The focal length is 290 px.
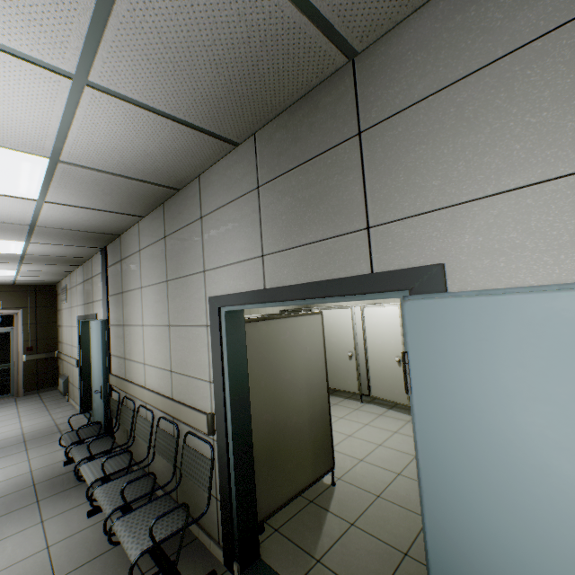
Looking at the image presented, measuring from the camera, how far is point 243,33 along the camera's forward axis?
1.29 metres

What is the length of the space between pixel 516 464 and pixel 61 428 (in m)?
7.35

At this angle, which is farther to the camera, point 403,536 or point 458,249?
point 403,536

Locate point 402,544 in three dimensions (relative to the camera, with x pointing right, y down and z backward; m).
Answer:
(0.97, 2.16, -2.41)

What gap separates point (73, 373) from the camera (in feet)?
23.9

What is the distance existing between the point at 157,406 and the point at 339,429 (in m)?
2.89

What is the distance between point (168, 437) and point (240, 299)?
1.89m

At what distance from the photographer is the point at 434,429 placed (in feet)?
3.67

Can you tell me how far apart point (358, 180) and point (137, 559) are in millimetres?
2767

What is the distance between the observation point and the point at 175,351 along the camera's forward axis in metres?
3.01

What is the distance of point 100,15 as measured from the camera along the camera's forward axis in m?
1.18

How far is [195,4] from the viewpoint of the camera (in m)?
1.15

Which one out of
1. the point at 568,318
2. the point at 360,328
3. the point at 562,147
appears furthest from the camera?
the point at 360,328

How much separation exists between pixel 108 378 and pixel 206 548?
2.80 metres

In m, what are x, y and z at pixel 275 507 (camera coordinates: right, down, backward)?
(-0.11, 2.03, -2.65)

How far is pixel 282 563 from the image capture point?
232 centimetres

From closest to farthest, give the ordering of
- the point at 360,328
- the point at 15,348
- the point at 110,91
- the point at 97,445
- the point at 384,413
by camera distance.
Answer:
1. the point at 110,91
2. the point at 97,445
3. the point at 384,413
4. the point at 360,328
5. the point at 15,348

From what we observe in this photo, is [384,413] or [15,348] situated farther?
[15,348]

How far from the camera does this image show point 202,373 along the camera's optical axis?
261cm

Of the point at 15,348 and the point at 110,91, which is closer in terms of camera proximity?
the point at 110,91

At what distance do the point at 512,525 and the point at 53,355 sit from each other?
11.4 m

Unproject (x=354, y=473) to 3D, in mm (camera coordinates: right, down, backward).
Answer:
(803, 2235, -3447)

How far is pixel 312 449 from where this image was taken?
10.1 feet
